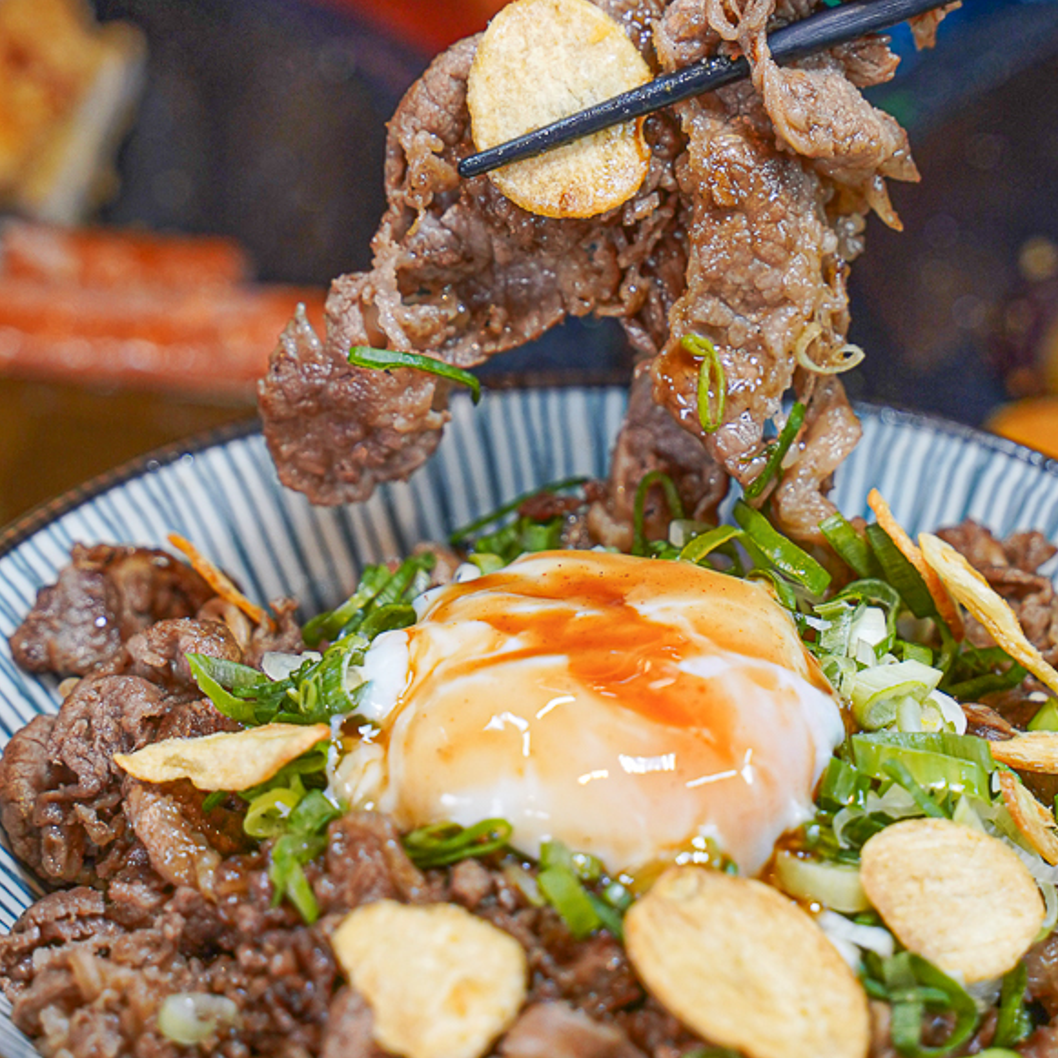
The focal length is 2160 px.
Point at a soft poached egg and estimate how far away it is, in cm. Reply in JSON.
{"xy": [596, 712], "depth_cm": 24.4}
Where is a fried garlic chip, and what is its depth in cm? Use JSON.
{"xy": [751, 975], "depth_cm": 22.4}
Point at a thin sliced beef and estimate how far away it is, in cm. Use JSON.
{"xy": [671, 241], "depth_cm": 27.8}
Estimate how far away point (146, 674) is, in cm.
28.0
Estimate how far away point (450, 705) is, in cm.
24.8
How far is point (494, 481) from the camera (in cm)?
33.8
